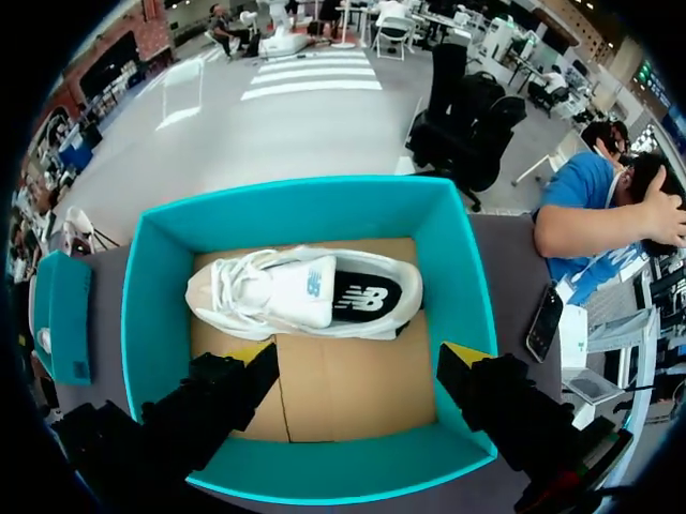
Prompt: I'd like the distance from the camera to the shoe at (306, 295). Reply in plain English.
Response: 19.3 cm or so.

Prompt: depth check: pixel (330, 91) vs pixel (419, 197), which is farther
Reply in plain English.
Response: Pixel (330, 91) is farther.

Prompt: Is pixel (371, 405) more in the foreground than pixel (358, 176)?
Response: nope

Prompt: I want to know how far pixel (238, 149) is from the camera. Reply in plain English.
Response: 86.9 cm.

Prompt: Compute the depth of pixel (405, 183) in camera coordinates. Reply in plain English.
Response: Pixel (405, 183) sits about 21.7 cm away.

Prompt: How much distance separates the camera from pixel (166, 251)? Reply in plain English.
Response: It's roughly 22.4 cm from the lens.

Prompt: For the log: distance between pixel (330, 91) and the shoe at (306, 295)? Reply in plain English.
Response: About 116.5 cm.

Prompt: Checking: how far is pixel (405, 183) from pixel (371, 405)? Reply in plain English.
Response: About 27.5 cm, straight-line.

